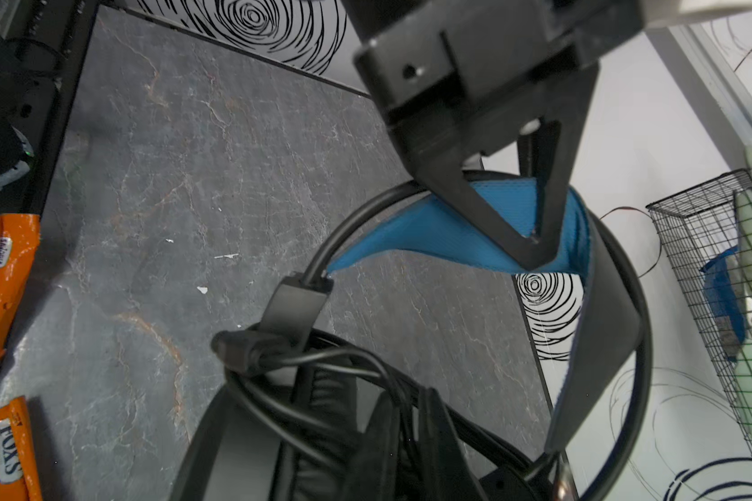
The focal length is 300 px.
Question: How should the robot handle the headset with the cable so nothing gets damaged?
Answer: It should hold the band gently but securely and keep the cable from snagging or being pulled.

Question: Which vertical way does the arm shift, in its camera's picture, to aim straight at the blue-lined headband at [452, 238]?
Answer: up

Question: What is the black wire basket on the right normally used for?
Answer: It is normally used for holding and storing loose items.

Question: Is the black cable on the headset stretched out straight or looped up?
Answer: The cable is looped up in a bundle.

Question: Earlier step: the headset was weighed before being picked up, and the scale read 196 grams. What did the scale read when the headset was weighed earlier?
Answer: The scale read 196 grams.

